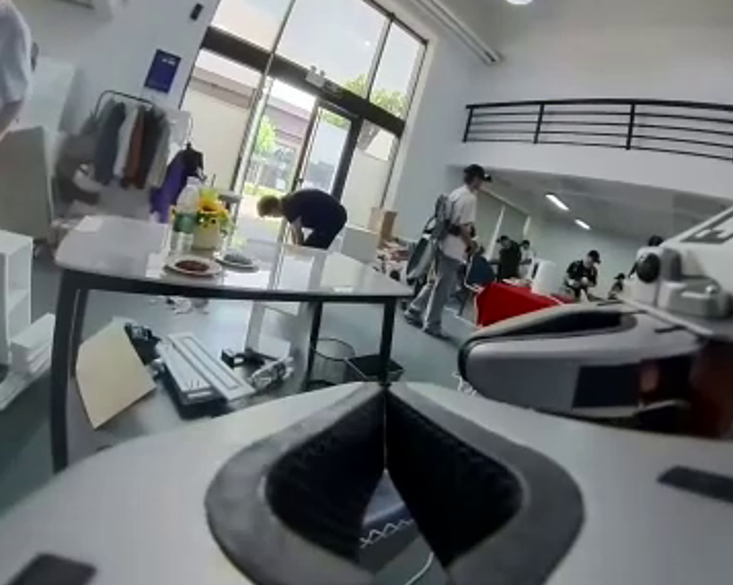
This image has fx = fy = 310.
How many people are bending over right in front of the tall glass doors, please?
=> There is one person bending over there.
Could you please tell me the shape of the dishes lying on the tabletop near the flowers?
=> Round and shallow
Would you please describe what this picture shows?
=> It shows a bright, high-ceilinged indoor space seen past a dark-lined gripper, with a table holding flowers and dishes, a rack of clothes, tall windows, and several people in the background.
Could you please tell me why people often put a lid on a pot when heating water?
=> A lid keeps heat in, so the water boils sooner.
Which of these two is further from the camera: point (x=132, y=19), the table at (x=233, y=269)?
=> point (x=132, y=19)
